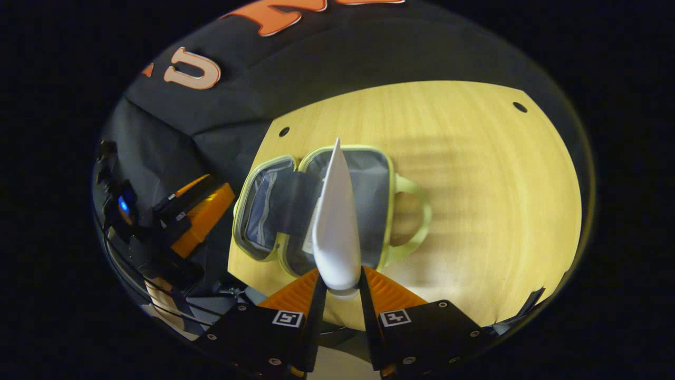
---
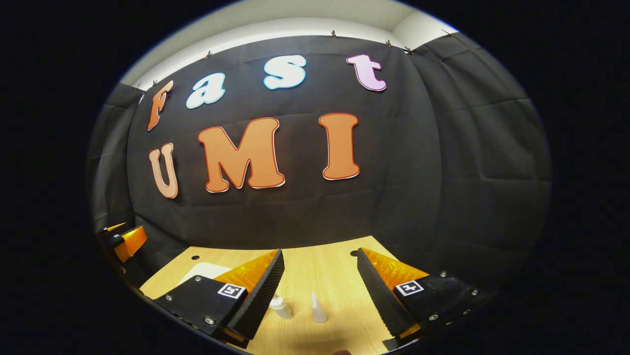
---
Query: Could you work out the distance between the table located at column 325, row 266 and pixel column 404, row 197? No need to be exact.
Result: 56 centimeters
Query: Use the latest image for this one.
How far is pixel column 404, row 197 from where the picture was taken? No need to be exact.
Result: 74 centimeters
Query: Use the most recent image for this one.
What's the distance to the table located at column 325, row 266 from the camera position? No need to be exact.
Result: 59 centimeters
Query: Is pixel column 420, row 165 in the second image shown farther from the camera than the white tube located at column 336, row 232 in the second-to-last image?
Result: yes
